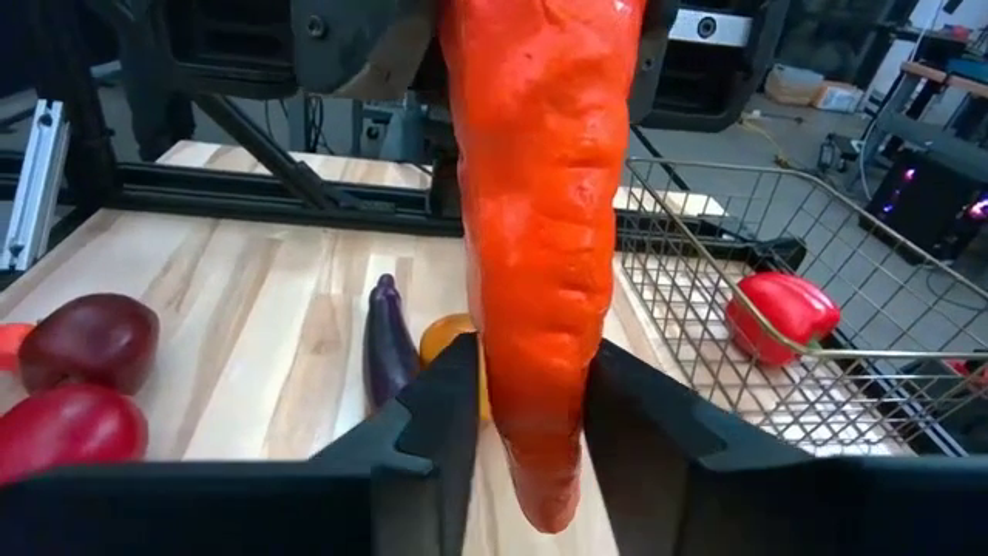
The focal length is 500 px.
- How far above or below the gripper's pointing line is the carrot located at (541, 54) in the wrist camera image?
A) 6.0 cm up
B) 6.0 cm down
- A) 6.0 cm up
